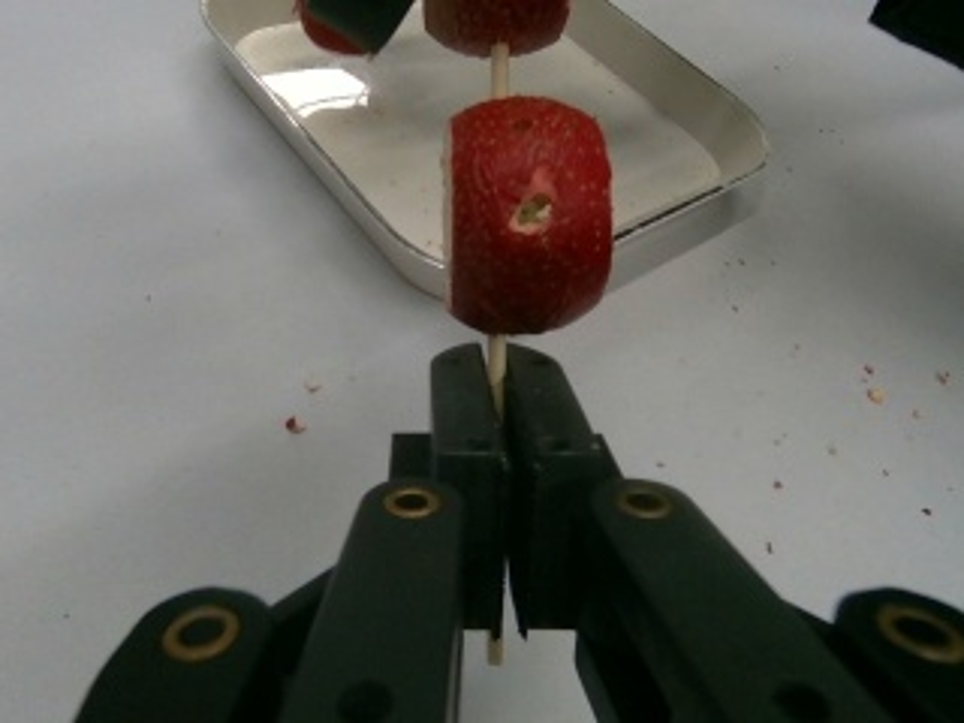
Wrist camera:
Please state how far the tray near (363,112) has to travel left/right, up/down and forward/back, in directions relative to the camera, to get to the cored red fruit near (531,173). Use centimeters.
3.1 centimeters right / 5.7 centimeters down / 13.2 centimeters back.
Estimate the width of the cored red fruit near (531,173): is it below 4 centimeters? True or false?
True.
